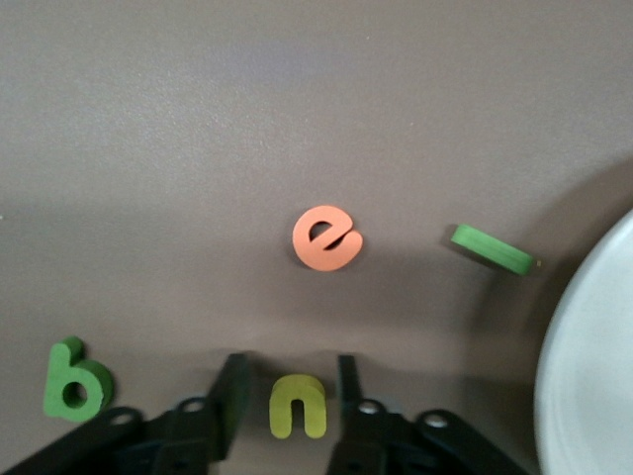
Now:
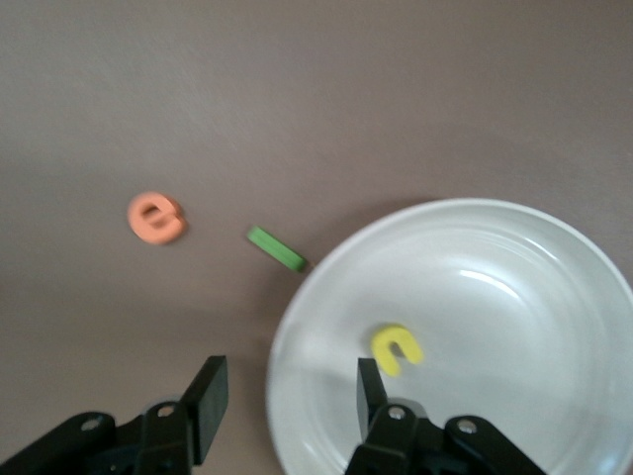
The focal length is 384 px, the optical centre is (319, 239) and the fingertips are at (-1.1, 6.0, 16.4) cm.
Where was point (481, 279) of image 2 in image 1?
out of view
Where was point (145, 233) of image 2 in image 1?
[316, 258]
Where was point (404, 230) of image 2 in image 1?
out of view
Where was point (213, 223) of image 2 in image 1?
[398, 230]
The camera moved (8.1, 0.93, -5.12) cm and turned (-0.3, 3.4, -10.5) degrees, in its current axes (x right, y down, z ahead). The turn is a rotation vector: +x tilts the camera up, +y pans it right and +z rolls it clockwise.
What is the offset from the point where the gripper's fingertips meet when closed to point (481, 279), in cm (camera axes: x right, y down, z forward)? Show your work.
In image 1: out of view, so can't triangulate
Depth by eye ≈ 20.8 cm
Right of the camera = (x − centre x) × depth ÷ focal length = (481 − 319) × 20.8 ÷ 384 = 8.8 cm
Down from the camera = (y − centre y) × depth ÷ focal length = (279 − 239) × 20.8 ÷ 384 = 2.2 cm
From the fingertips = (right, down, depth) − fingertips = (8.8, 2.2, 20.8) − (-1.1, 6.0, 16.4) = (9.9, -3.8, 4.4) cm
Between the fingers? no
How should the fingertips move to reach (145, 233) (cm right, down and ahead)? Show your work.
In image 1: (316, 258)
Lens distortion: small
With the camera's turn undone = (316, 258) rotated by (0.3, -3.4, 10.5) degrees = (290, 253)
Parallax in x = 290 − 145 = 145 px
Pixels from centre = 290 − 319 = -29 px
Depth = (focal length × move right − pixels from centre × move ahead) ÷ parallax = (384 × 8.1 − (-29) × (-5.12)) ÷ 145 = (3110.4 − 148.48) ÷ 145 = 2961.92 ÷ 145 = 20.4 cm
Right of the camera = (x − centre x) × depth ÷ focal length = (145 − 319) × 20.4 ÷ 384 = -9.2 cm
Down from the camera = (y − centre y) × depth ÷ focal length = (233 − 239) × 20.4 ÷ 384 = -0.3 cm
From the fingertips = (right, down, depth) − fingertips = (-9.2, -0.3, 20.4) − (-1.1, 6.0, 16.4) = (-8.1, -6.3, 4.0) cm
Between the fingers? no
